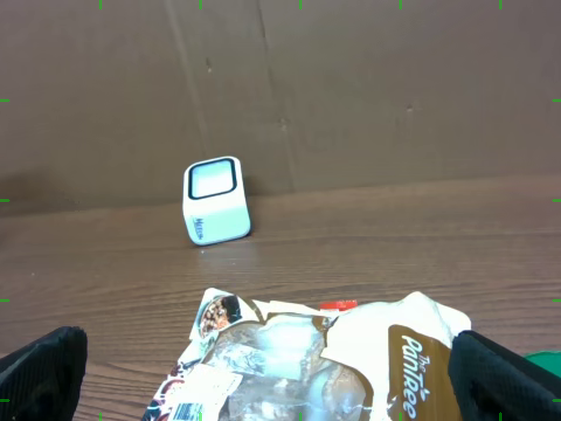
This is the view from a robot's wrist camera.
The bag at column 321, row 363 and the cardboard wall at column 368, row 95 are 413 mm apart.
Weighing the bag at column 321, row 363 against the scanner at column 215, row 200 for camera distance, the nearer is the bag.
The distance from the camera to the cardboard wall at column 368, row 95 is 554 mm.
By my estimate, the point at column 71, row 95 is 682 mm from the camera.
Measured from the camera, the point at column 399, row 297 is 370 mm away.
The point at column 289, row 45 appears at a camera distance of 548 mm.
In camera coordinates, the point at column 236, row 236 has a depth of 536 mm.
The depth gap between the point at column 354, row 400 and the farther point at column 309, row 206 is 376 mm.
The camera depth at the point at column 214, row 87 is 607 mm.
